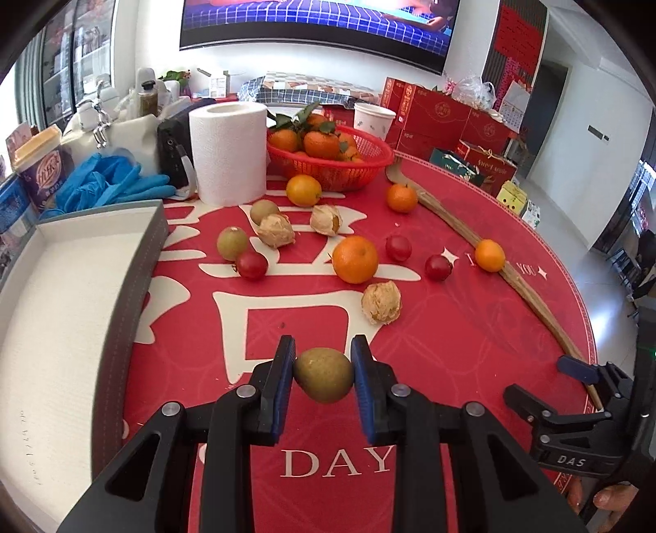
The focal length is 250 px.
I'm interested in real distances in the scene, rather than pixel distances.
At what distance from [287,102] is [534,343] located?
157.3 centimetres

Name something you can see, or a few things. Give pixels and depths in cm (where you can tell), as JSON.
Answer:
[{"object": "grey tray", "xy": [81, 287]}, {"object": "red tablecloth", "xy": [472, 327], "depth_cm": 18.8}, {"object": "green-brown fruit", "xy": [324, 380], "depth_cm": 10.2}, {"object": "red basket", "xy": [369, 164], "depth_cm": 24.1}]

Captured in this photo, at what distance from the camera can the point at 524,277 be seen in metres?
0.250

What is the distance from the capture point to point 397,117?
1237 mm

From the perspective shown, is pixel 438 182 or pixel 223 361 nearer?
pixel 223 361

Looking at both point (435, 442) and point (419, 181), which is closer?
point (435, 442)

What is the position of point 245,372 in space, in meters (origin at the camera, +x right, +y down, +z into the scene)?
(-0.047, 0.057, 0.142)

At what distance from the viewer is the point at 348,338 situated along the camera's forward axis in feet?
0.551

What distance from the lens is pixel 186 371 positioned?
0.441 ft

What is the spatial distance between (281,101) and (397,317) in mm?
1508

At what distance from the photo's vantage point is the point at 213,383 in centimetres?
13.3

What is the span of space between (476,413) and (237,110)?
0.965 ft

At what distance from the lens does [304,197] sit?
0.242 meters

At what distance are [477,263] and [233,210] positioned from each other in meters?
0.266

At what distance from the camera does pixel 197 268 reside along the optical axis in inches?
7.39

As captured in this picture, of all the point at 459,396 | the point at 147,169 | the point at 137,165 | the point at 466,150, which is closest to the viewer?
the point at 459,396

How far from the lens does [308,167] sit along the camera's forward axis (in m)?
0.243

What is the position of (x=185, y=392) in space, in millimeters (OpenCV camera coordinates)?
(-83, 68, 126)
